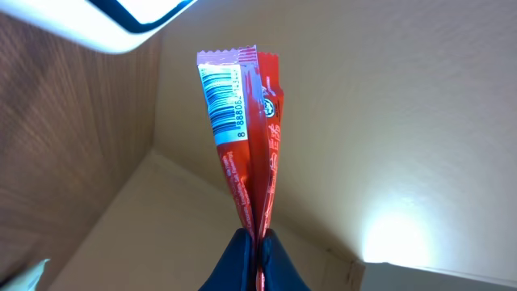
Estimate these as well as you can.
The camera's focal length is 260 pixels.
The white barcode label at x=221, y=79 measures 0.5 in across.
